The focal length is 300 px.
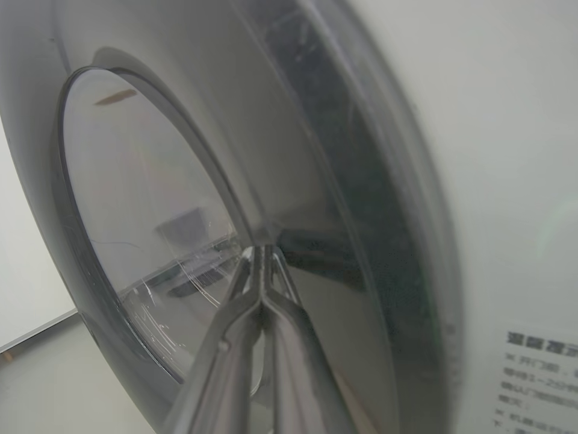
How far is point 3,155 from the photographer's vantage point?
0.83 metres

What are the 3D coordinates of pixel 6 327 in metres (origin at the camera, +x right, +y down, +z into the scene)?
(-0.917, 0.361, 0.870)

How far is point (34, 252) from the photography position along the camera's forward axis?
3.007 feet

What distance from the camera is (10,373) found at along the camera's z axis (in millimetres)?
834

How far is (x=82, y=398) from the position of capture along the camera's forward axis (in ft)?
2.33

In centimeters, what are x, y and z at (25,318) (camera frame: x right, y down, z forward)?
(-88.5, 34.3, 91.2)

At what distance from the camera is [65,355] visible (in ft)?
2.88

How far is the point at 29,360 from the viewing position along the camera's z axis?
34.76 inches

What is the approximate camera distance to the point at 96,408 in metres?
0.67

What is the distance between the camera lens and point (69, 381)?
76.8 centimetres

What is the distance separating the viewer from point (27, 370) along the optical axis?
0.83 meters
